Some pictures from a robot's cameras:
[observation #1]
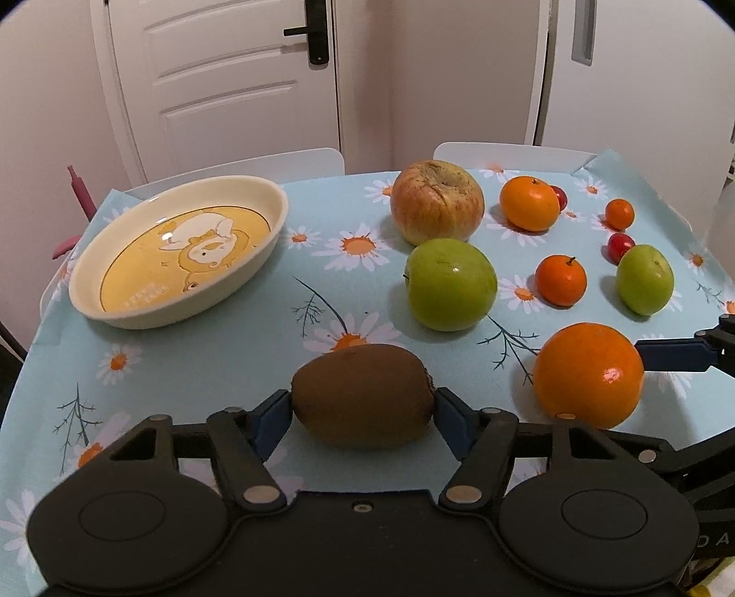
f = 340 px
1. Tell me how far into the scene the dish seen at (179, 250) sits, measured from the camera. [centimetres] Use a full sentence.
The scene depth at the dish seen at (179, 250) is 26.8 cm.
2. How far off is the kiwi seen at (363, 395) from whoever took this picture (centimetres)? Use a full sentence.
From where the picture was taken, the kiwi seen at (363, 395) is about 13.3 cm away.
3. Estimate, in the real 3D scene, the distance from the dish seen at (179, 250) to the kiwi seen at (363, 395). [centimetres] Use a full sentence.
The Euclidean distance from the dish seen at (179, 250) to the kiwi seen at (363, 395) measures 23.0 cm.
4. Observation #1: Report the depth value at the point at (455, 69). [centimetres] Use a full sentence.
The depth of the point at (455, 69) is 55.8 cm.
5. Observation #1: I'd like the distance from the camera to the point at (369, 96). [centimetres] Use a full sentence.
Seen from the camera, the point at (369, 96) lies at a depth of 101.0 cm.
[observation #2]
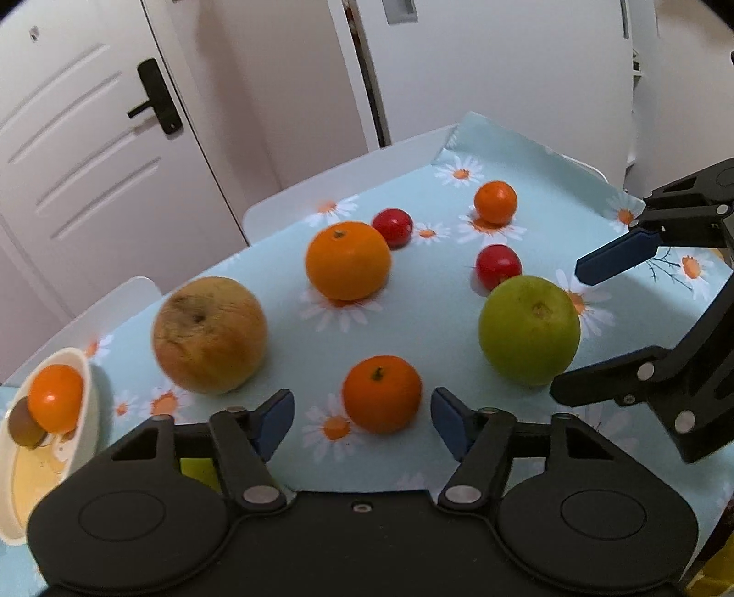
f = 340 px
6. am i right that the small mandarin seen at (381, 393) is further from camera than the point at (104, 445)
Nope
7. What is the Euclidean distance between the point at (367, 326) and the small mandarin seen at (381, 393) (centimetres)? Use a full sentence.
The 3D distance between the point at (367, 326) and the small mandarin seen at (381, 393) comes to 7.3 cm.
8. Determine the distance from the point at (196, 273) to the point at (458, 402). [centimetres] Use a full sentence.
The real-world distance between the point at (196, 273) and the point at (458, 402) is approximately 125.4 cm.
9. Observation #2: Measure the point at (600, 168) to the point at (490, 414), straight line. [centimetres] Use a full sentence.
Taking depth into account, the point at (600, 168) and the point at (490, 414) are 91.8 cm apart.
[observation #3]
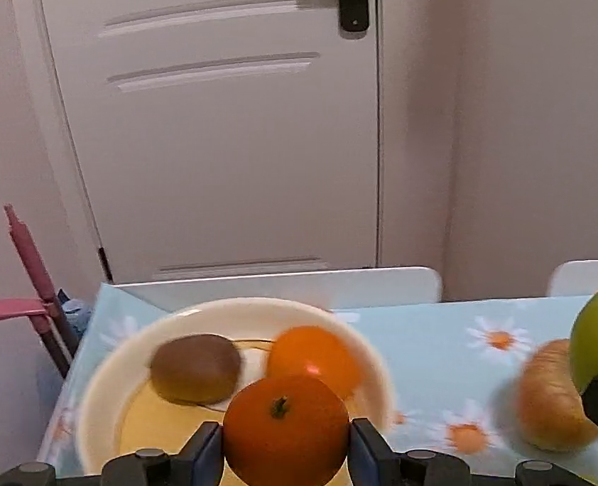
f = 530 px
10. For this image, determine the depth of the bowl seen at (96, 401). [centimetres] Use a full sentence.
The photo places the bowl seen at (96, 401) at a depth of 32.1 cm.
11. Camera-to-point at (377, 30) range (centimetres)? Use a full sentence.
The point at (377, 30) lies at roughly 112.5 cm from the camera.
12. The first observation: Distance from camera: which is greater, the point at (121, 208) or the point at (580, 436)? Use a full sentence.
Checking the point at (121, 208) against the point at (580, 436), the farther from the camera turns out to be the point at (121, 208).
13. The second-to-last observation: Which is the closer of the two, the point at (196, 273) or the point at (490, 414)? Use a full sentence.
Looking at the point at (196, 273) and the point at (490, 414), what sits nearer the lens is the point at (490, 414).
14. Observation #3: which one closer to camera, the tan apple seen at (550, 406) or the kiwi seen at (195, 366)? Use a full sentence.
Of the tan apple seen at (550, 406) and the kiwi seen at (195, 366), the lower depth value goes to the tan apple.
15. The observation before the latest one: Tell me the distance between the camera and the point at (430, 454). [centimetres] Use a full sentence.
From where the picture was taken, the point at (430, 454) is about 15.3 cm away.
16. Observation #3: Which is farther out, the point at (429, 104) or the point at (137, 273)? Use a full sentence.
Looking at the point at (429, 104) and the point at (137, 273), the one further back is the point at (137, 273).
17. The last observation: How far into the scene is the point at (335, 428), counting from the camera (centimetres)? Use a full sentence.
The scene depth at the point at (335, 428) is 13.8 cm.
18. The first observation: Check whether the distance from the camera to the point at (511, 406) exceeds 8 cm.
Yep
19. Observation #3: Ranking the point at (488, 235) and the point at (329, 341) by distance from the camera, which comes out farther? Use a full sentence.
As for the point at (488, 235) and the point at (329, 341), the farther away is the point at (488, 235).
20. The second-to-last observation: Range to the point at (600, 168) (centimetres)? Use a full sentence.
Judging by eye, the point at (600, 168) is 67.3 cm from the camera.
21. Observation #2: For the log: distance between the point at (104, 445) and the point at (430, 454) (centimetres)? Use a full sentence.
From the point at (104, 445) to the point at (430, 454) it is 23.7 cm.
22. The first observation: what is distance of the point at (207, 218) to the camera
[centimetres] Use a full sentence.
The point at (207, 218) sits 30.2 cm from the camera.
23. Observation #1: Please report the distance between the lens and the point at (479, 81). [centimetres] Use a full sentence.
The camera sees the point at (479, 81) at a depth of 49.1 cm.
